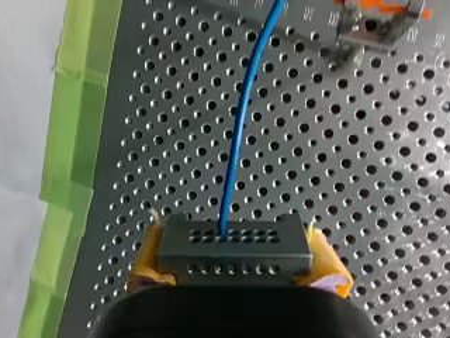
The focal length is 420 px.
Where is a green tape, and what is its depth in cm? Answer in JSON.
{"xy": [79, 106], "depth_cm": 38.1}
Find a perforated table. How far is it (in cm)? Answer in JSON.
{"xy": [421, 175], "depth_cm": 33.6}
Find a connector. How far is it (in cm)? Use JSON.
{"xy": [234, 244], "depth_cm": 11.3}
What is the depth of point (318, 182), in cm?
35.7
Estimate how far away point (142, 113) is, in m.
0.38
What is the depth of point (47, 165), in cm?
39.7
